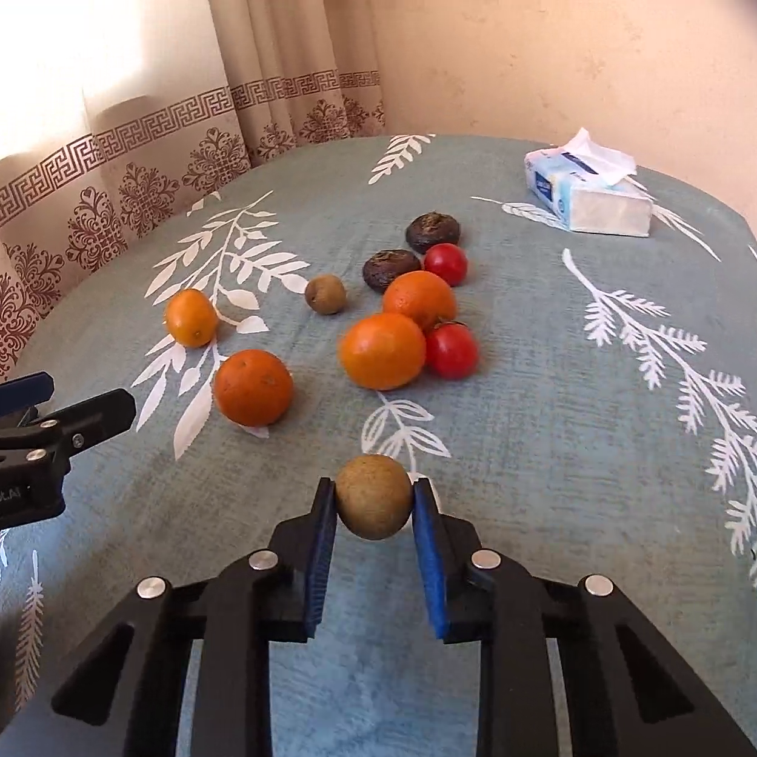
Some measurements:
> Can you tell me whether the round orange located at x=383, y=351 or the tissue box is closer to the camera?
The round orange.
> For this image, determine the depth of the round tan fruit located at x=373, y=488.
4.4 inches.
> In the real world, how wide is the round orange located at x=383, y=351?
1.6 inches.
